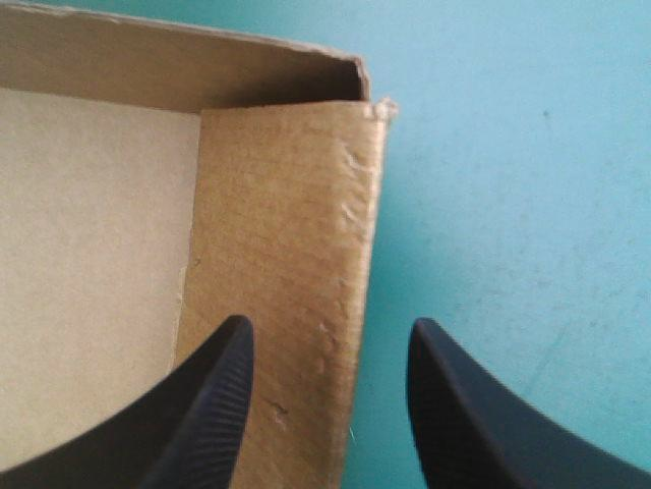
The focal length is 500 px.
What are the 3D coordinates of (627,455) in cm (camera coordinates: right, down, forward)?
(12.6, 9.8, 21.0)

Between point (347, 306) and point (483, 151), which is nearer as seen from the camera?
point (347, 306)

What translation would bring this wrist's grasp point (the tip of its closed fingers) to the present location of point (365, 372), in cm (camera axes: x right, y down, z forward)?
(1.7, 3.3, 9.5)

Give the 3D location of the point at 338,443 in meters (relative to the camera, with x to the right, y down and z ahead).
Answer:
(0.003, 0.052, 0.118)

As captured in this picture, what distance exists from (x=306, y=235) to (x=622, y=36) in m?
0.161

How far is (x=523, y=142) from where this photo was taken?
207 mm

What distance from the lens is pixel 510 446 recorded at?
0.230 feet

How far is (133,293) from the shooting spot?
224mm

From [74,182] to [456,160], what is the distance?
0.165 m

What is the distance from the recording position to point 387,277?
215 millimetres

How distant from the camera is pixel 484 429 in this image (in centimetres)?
7.5

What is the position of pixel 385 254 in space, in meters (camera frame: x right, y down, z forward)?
(0.026, 0.014, 0.214)

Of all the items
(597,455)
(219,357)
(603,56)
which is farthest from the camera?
(603,56)

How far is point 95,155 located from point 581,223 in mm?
207

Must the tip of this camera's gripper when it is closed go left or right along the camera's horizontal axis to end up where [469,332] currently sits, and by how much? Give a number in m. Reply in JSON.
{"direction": "right", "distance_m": 0.060}

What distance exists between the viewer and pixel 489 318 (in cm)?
21.2

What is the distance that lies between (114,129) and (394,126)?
0.121 metres

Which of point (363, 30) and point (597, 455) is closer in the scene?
point (597, 455)

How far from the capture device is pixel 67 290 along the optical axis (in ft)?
0.742

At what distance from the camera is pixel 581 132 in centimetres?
20.4

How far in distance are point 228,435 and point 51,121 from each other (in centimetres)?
18.0

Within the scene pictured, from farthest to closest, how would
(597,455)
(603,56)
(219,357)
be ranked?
1. (603,56)
2. (219,357)
3. (597,455)

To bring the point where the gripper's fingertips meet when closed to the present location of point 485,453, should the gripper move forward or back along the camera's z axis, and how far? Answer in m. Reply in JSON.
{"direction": "back", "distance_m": 0.053}

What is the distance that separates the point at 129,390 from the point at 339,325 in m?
0.152

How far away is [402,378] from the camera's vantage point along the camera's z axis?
217mm

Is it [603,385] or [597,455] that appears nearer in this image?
[597,455]

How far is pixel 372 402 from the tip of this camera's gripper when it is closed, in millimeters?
108
